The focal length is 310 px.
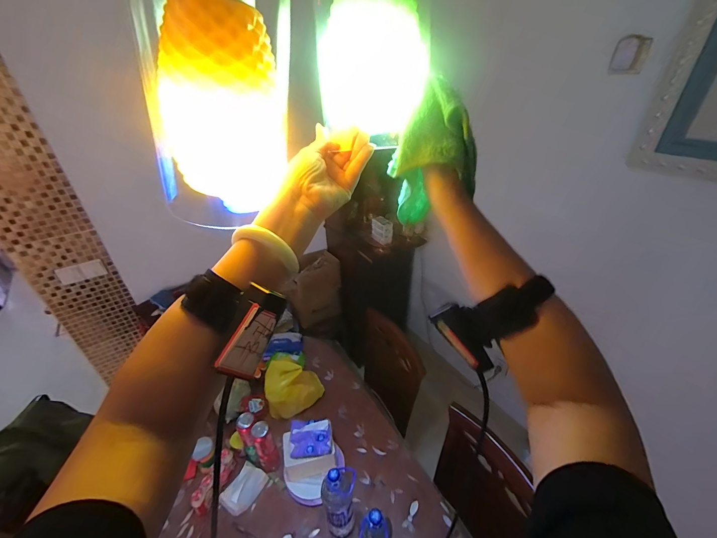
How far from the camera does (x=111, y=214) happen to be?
1376 millimetres

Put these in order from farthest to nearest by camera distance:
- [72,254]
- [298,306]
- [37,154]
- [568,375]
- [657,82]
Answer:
[298,306]
[72,254]
[37,154]
[657,82]
[568,375]

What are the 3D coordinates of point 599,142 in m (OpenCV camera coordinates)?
(0.795, -0.418, 1.020)

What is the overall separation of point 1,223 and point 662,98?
7.389 ft

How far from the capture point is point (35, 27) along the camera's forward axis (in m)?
1.02

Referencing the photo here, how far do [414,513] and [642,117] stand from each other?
138.9 centimetres

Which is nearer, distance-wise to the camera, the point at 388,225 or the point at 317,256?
the point at 388,225

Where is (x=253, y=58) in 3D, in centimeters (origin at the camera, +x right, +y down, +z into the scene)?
(-8.2, -16.4, 24.0)

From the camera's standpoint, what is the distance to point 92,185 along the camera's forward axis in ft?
4.24

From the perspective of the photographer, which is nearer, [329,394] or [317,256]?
[329,394]

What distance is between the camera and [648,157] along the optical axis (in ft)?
3.03

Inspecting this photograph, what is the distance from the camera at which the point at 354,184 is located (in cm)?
32.6

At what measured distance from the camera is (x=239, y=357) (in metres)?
0.22

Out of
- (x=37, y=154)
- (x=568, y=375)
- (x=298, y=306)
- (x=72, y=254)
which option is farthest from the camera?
(x=298, y=306)

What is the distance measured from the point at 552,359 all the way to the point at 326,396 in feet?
4.04

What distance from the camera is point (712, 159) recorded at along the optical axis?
0.83 metres

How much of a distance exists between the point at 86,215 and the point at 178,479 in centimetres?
153.5

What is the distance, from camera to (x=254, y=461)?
42.27 inches

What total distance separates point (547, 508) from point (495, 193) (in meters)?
0.92

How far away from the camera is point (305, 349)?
1.53m

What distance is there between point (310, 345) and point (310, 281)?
456 mm

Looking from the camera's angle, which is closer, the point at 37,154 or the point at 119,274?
the point at 37,154

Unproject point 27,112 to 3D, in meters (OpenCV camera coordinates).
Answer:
(-1.151, -0.545, 1.076)
